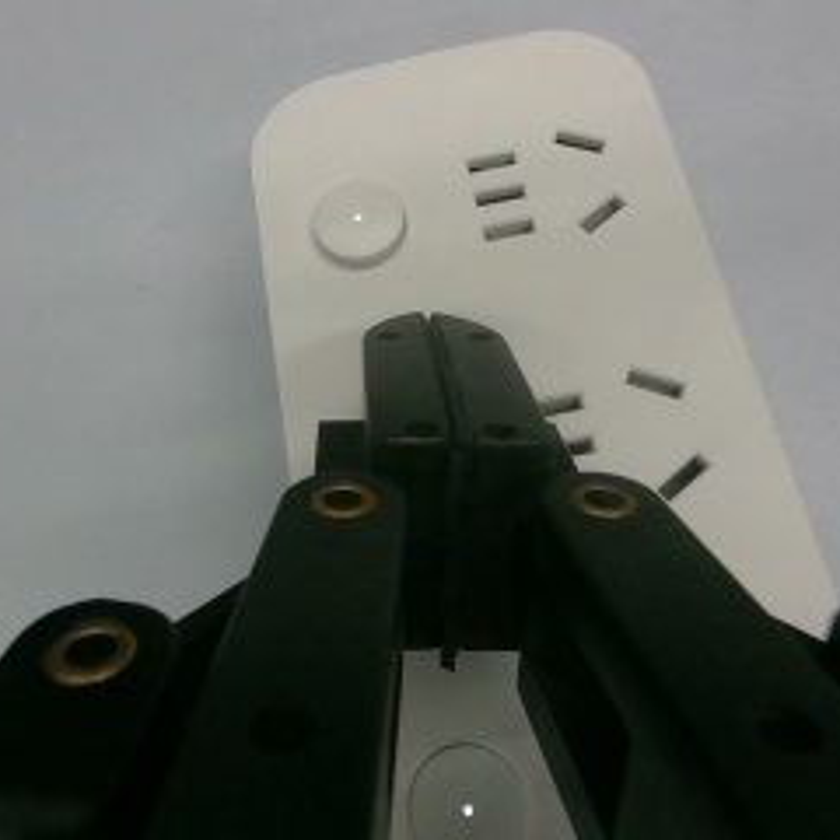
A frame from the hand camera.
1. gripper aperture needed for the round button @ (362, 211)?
That'd be about 1.4 cm.
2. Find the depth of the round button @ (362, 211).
The depth is 12.1 cm.
